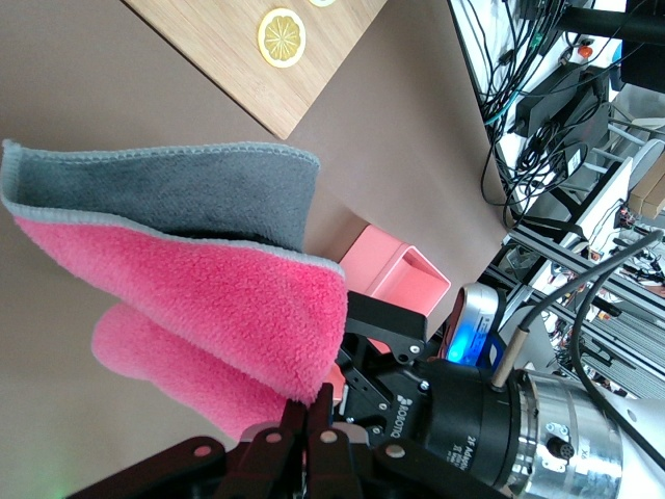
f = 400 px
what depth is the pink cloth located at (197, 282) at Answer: Roughly 0.147 m.
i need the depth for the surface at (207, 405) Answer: Roughly 0.170 m.
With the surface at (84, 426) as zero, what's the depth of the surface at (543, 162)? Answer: Roughly 0.451 m.
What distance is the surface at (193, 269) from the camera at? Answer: Roughly 0.148 m.
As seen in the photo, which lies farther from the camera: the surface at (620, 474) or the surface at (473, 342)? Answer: The surface at (473, 342).
